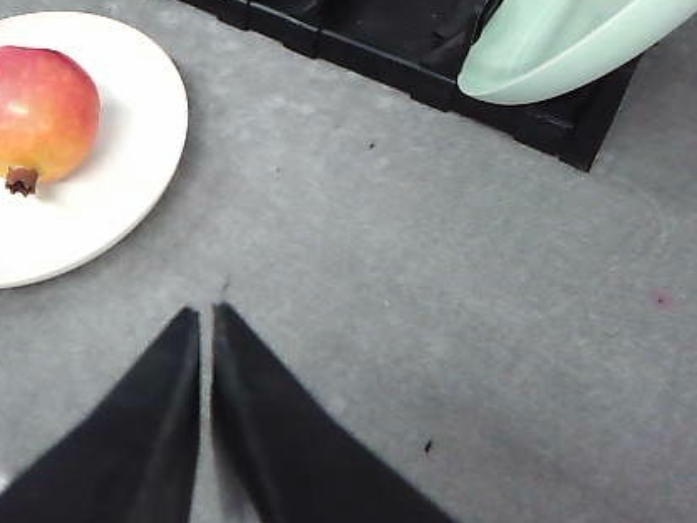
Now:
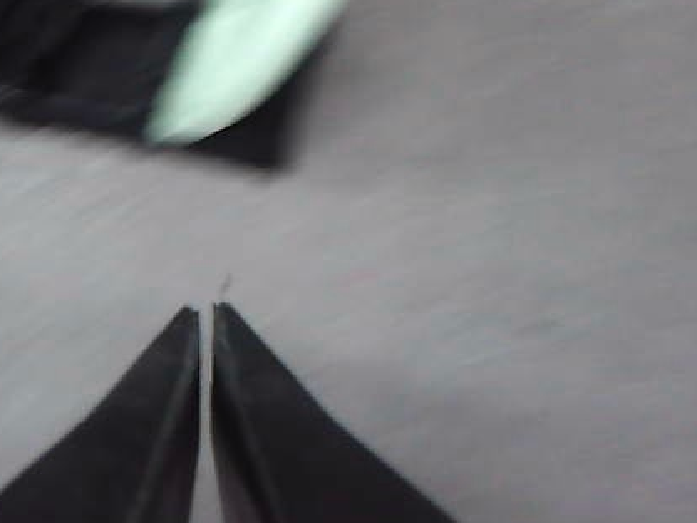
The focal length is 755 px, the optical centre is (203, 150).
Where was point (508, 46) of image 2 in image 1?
out of view
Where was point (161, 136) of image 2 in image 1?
[459, 93]
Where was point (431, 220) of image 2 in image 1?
out of view
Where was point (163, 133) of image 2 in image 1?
[461, 91]
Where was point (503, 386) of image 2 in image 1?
out of view
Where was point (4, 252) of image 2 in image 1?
[269, 169]
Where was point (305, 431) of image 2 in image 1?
on the gripper
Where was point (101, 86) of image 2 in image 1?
[393, 27]
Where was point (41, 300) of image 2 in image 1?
[299, 225]
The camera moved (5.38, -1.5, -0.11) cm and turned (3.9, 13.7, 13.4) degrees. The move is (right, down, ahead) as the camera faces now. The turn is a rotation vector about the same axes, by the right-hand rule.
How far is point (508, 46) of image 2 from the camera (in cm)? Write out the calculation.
In image 1: out of view, so can't triangulate
Depth by eye ≈ 50.6 cm
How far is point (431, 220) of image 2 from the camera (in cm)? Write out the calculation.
In image 1: out of view, so can't triangulate
Depth by eye ≈ 42.5 cm
